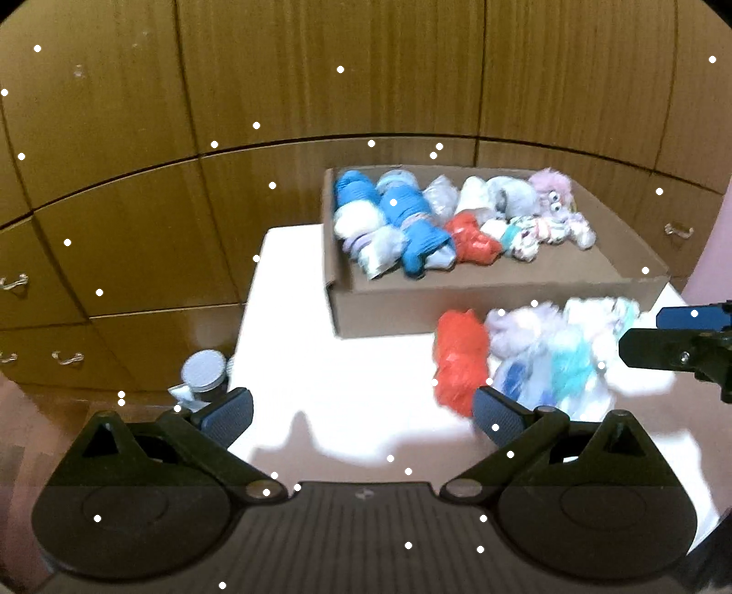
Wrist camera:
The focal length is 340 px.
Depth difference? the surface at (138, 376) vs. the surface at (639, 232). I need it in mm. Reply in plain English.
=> The surface at (138, 376) is farther by 156 millimeters.
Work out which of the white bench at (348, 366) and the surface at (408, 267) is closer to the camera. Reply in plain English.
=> The white bench at (348, 366), it seems.
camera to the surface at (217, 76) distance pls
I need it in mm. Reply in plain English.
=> 283 millimeters or so.
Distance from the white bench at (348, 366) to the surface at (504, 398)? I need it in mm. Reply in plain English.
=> About 117 millimeters apart.
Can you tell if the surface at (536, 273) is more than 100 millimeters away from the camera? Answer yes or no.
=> Yes.
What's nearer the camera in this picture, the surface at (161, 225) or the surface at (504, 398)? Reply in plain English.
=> The surface at (504, 398).
